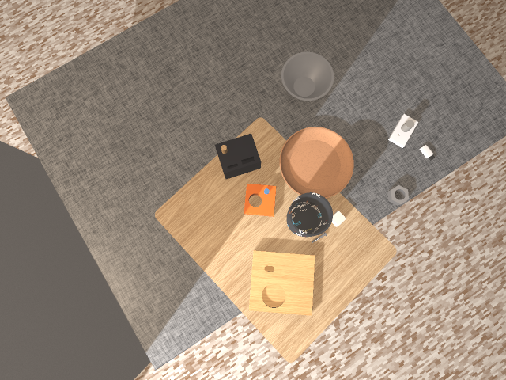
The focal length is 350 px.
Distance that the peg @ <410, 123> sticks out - 0.03 metres
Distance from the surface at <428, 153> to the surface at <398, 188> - 0.12 metres
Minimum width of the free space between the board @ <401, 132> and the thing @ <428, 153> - 0.03 metres
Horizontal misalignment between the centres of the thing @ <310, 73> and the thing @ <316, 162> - 0.20 metres
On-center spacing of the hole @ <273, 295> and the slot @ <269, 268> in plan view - 0.06 metres
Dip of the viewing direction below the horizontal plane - 80 degrees
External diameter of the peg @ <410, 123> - 0.02 metres
